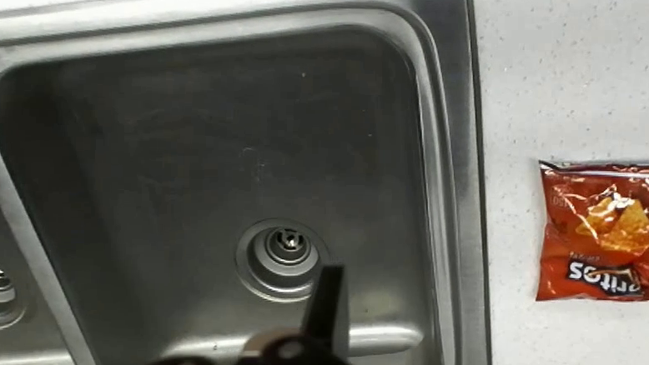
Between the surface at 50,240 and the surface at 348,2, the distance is 36.2 cm.
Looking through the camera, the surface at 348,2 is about 46.4 cm away.
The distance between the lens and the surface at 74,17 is 49.2 cm.
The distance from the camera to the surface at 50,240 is 60.6 cm.
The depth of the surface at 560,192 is 47.5 cm.
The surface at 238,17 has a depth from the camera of 48.0 cm.
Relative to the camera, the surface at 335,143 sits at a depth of 65.5 cm.
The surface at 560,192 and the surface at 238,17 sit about 28.7 cm from each other.
